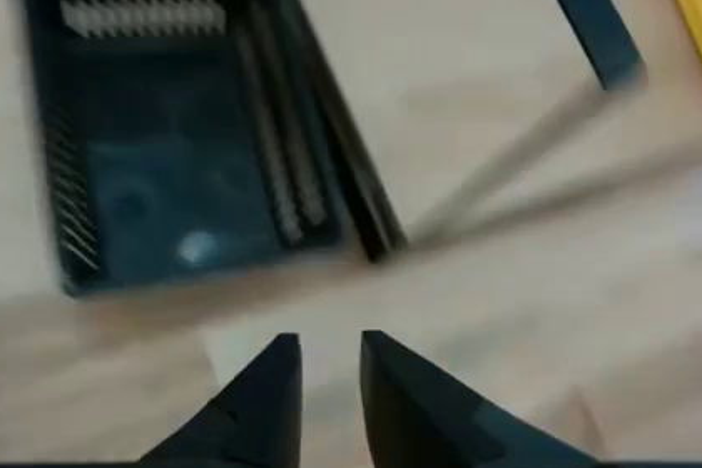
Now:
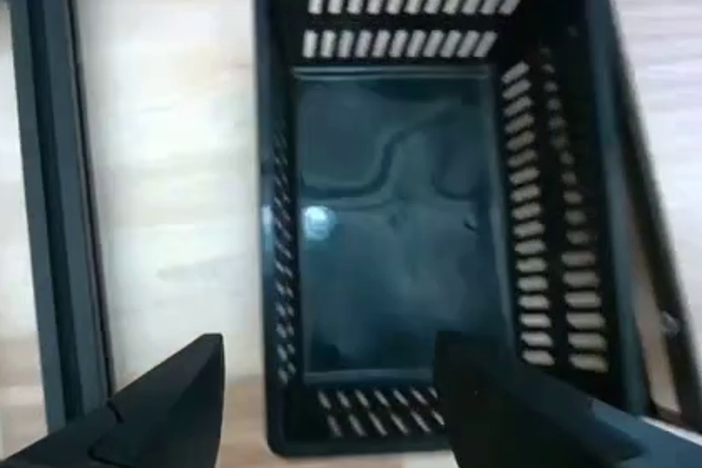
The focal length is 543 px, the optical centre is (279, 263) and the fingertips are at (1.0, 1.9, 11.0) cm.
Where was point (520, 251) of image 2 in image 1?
[268, 163]
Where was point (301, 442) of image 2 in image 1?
[90, 281]
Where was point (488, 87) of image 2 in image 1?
[229, 54]
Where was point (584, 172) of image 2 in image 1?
[295, 95]
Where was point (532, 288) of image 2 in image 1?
[279, 186]
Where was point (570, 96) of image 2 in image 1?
[275, 41]
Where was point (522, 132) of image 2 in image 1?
[254, 81]
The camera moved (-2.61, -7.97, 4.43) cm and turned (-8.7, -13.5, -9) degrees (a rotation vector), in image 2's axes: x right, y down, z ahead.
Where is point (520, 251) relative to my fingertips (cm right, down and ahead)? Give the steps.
In image 1: (268, 163)
Lens distortion: small
With the camera's turn undone = (268, 163) rotated by (8.7, 13.5, 9) degrees = (424, 80)
Parallax in y = 80 − 251 = -171 px
Pixels from centre = 80 − 263 = -183 px
Depth = (focal length × move down − pixels from centre × move ahead) / parallax = (543 × (-7.97) − (-183) × 4.43) / (-171) = (-4327.71 − (-810.69)) / (-171) = -3517.02 / (-171) = 20.6 cm
Right of the camera = (x − centre x) × depth / focal length = (520 − 279) × 20.6 / 543 = 9.1 cm
Down from the camera = (y − centre y) × depth / focal length = (251 − 263) × 20.6 / 543 = -0.5 cm
From the fingertips = (right, down, depth) − fingertips = (9.1, -0.5, 20.6) − (1.0, 1.9, 11.0) = (8.1, -2.4, 9.6) cm
Would the fingertips close on that exact spot? no
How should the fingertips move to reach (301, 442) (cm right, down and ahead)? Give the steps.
In image 1: (90, 281)
Lens distortion: small
With the camera's turn undone = (90, 281) rotated by (8.7, 13.5, 9) degrees = (229, 181)
Parallax in y = 181 − 442 = -261 px
Pixels from centre = 181 − 263 = -82 px
Depth = (focal length × move down − pixels from centre × move ahead) / parallax = (543 × (-7.97) − (-82) × 4.43) / (-261) = (-4327.71 − (-363.26)) / (-261) = -3964.45 / (-261) = 15.2 cm
Right of the camera = (x − centre x) × depth / focal length = (301 − 279) × 15.2 / 543 = 0.6 cm
Down from the camera = (y − centre y) × depth / focal length = (442 − 263) × 15.2 / 543 = 5.0 cm
From the fingertips = (right, down, depth) − fingertips = (0.6, 5.0, 15.2) − (1.0, 1.9, 11.0) = (-0.4, 3.1, 4.2) cm
Would the fingertips close on that exact spot? no
